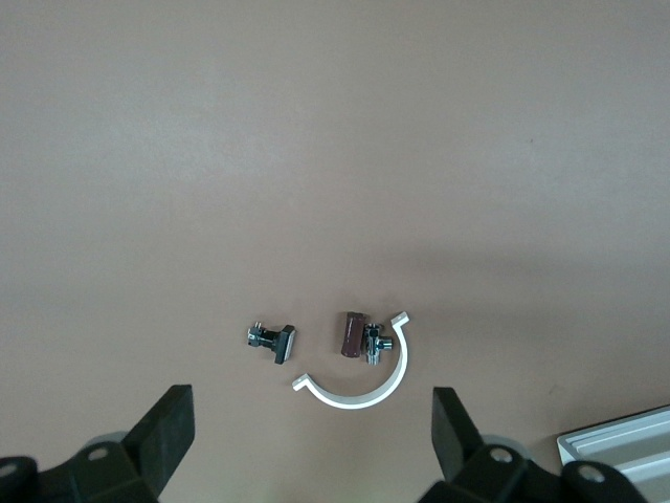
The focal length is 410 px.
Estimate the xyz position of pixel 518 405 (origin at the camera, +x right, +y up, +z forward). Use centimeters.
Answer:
(28.4, -23.5, 63.5)

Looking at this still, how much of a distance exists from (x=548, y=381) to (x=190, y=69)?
2.290ft

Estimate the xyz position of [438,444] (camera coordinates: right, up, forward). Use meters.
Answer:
(0.035, -0.065, 0.140)

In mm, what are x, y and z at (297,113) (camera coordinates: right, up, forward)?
(-56, 195, 556)

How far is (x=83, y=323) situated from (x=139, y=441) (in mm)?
574

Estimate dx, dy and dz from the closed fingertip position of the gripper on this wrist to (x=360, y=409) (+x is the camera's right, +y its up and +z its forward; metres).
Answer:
(0.045, -0.175, 0.463)

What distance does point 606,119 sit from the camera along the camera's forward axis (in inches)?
22.54

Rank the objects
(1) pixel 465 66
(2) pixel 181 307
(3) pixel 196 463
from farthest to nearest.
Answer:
(3) pixel 196 463
(2) pixel 181 307
(1) pixel 465 66

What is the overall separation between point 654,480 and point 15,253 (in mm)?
948

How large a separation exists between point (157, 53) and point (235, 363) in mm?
445

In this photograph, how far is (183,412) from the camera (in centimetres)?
14.3

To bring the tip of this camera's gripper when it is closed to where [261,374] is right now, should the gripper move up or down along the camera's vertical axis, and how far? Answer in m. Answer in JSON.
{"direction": "down", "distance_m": 0.117}

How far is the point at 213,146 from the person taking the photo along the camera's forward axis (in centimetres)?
55.9

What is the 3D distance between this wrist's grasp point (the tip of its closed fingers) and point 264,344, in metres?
0.438

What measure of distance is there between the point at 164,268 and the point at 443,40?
50.2 centimetres

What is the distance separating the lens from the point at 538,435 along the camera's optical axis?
0.645m

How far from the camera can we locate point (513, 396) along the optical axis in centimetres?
63.3

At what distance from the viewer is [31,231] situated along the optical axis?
0.567 metres

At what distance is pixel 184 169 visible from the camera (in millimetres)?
562

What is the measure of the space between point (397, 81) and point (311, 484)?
0.623 m

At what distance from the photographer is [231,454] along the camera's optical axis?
630 millimetres

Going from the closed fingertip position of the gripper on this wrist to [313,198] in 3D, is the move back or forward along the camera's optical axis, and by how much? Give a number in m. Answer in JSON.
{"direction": "forward", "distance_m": 0.411}

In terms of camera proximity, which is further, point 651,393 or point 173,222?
point 651,393

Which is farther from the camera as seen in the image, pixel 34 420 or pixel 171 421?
pixel 34 420

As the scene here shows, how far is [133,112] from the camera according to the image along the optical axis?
1.799 ft

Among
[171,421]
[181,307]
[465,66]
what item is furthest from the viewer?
[181,307]

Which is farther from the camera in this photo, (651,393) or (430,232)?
(651,393)
